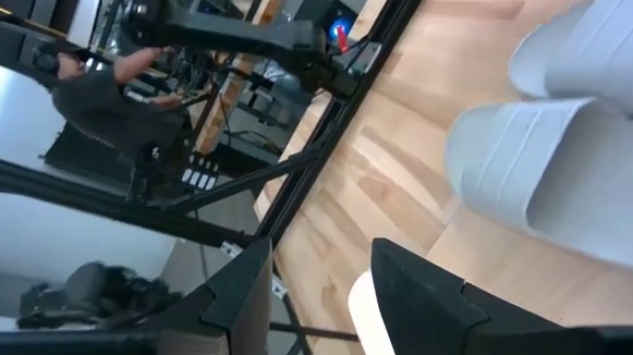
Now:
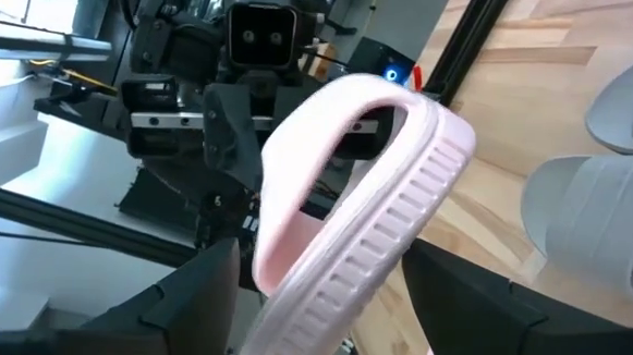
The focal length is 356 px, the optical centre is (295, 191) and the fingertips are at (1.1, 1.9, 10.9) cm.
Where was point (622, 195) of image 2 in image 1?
[528, 139]
